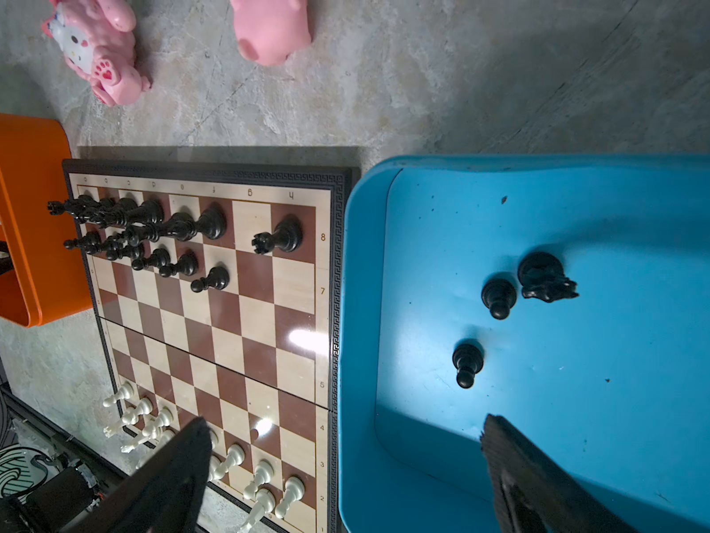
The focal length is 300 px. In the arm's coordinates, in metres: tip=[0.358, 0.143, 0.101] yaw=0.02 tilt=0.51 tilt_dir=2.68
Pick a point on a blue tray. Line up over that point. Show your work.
Blue tray: pixel (644, 222)
Spot straight below the gripper: (411, 320)
Gap right in the image ≈ 0.091 m
Gap up in the image ≈ 0.057 m
Image right, in the arm's axes = (cos(yaw), sin(yaw)) = (cos(0.02), sin(0.02)) = (1.000, 0.020)
Image up, in the arm's axes = (-sin(yaw), cos(yaw)) = (-0.020, 1.000)
Move = gap right × image right + gap up × image up = 0.091 × (1.000, 0.020) + 0.057 × (-0.020, 1.000) = (0.090, 0.059) m
New position = tip + move = (0.358, 0.143) + (0.090, 0.059) = (0.448, 0.202) m
Distance to move = √(0.090² + 0.059²) = 0.108 m
Already lined up (within 0.02 m)? 0.108 ≥ 0.02, so no
